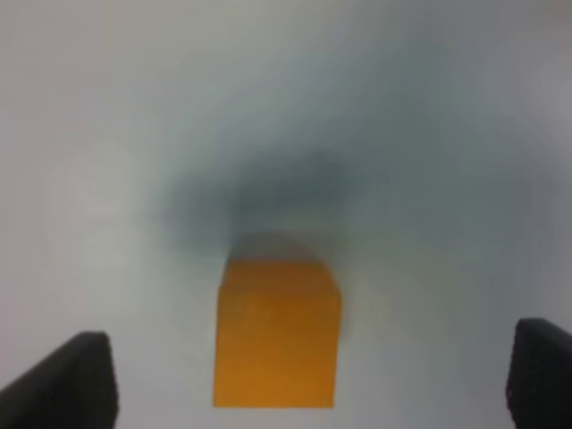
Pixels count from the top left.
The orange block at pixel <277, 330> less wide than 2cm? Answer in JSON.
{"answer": false}
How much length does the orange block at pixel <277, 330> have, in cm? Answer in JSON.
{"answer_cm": 5.3}
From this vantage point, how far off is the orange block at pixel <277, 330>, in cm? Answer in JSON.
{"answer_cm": 17.0}
